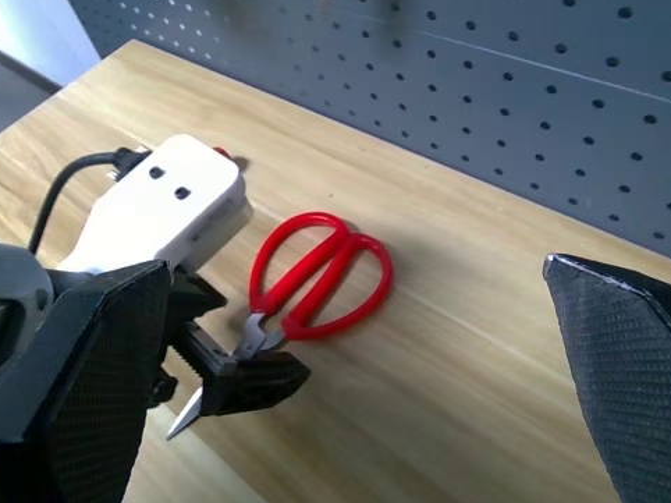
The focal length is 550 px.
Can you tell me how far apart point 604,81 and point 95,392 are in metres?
0.291

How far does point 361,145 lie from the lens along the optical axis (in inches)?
16.39

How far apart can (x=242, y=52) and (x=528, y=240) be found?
294mm

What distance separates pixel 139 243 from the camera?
8.66 inches

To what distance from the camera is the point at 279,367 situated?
280mm

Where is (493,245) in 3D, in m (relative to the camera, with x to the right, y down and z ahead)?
(0.097, -0.003, 0.343)

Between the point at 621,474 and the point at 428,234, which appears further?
the point at 428,234

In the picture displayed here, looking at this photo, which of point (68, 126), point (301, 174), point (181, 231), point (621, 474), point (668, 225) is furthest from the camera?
point (68, 126)

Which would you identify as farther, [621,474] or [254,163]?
[254,163]

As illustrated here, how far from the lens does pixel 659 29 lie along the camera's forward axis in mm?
245

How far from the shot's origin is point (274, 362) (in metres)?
0.280

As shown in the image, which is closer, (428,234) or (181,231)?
(181,231)

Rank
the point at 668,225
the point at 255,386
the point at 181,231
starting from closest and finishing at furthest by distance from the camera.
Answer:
the point at 181,231
the point at 255,386
the point at 668,225

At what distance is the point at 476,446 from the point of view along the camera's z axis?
27.9 centimetres

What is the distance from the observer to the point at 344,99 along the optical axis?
43.3 centimetres

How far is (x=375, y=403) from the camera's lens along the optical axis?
0.299 metres

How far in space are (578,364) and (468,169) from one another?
32.2cm

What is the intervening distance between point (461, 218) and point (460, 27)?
0.116 m

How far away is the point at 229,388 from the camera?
251 millimetres

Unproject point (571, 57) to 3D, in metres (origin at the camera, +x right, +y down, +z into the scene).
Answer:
(0.121, -0.099, 0.284)

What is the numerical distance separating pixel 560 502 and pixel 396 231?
0.584 ft

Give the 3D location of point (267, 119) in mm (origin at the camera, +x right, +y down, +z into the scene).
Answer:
(-57, -111, 454)
